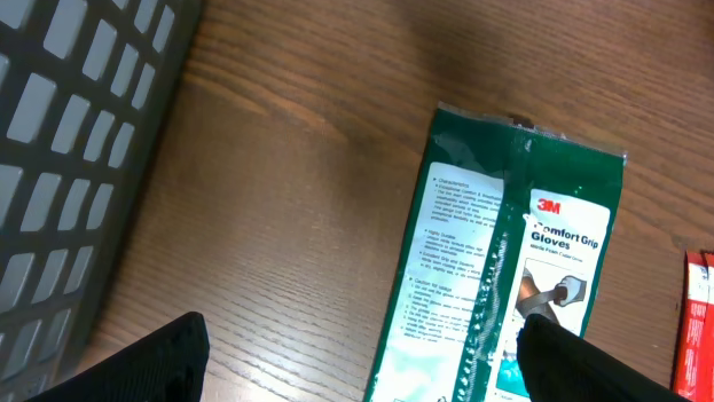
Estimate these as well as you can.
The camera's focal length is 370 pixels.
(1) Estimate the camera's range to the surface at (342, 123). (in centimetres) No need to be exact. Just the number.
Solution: 26
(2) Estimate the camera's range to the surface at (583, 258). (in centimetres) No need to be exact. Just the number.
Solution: 24
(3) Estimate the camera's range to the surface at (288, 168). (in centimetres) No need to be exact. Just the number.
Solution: 26
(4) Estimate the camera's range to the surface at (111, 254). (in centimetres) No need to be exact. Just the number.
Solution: 24
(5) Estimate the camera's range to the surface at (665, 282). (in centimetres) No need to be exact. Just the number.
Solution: 26
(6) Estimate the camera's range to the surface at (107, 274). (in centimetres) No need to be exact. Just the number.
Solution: 24
